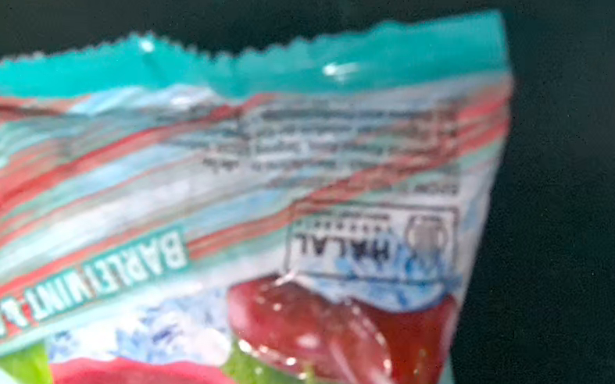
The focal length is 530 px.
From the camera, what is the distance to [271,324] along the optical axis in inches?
3.02

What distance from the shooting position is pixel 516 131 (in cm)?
7.4

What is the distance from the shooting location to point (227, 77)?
80 mm

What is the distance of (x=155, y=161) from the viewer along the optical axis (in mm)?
81

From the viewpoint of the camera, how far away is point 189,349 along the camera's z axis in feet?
0.274

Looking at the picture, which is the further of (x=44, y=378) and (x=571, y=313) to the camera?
(x=44, y=378)

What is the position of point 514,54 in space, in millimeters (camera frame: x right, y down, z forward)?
(29, -17, 72)

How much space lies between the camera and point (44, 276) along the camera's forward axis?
0.091 meters

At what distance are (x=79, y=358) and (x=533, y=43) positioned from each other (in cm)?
8.6

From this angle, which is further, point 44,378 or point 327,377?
point 44,378

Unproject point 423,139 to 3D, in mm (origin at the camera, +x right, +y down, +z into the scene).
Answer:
(16, -6, 69)

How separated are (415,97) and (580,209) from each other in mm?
29

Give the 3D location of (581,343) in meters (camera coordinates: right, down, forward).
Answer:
(0.044, 0.023, 0.078)

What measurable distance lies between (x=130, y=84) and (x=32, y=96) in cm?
1.9

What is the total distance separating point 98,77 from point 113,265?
0.028 m

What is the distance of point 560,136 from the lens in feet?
0.235

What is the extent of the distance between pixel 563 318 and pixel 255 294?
0.048 meters

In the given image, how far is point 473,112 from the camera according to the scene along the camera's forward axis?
67 millimetres

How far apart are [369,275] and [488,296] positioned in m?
0.025

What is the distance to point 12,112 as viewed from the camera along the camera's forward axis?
94 millimetres
